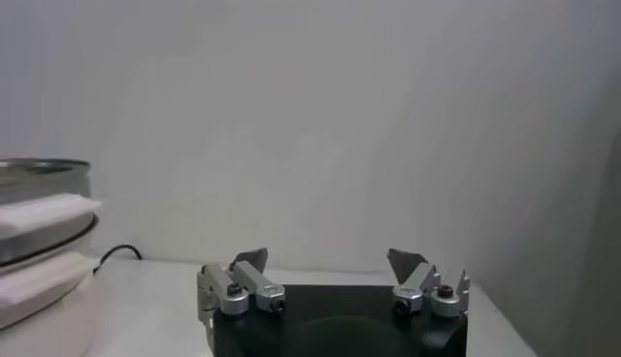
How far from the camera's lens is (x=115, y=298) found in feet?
1.657

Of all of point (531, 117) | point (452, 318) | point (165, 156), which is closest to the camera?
point (452, 318)

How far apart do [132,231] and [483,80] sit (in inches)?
28.17

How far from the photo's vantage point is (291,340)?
125 millimetres

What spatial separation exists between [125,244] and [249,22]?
505 millimetres

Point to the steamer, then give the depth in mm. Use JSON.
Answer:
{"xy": [44, 243], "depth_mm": 303}

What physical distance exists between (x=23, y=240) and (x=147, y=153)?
1.165 feet

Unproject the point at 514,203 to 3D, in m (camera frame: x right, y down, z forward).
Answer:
(0.348, 0.040, 0.547)

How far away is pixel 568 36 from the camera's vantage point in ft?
1.616

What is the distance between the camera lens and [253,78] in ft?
1.852

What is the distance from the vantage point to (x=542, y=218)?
0.546 meters

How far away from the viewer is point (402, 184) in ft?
1.850

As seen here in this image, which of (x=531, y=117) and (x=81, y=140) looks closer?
(x=531, y=117)

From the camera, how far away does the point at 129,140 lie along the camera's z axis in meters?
0.619

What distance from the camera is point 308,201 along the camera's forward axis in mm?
590

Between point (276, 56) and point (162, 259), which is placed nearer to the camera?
point (276, 56)

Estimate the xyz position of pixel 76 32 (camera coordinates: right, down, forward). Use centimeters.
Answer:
(-45.3, -28.0, 59.9)

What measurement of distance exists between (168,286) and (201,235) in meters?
0.116
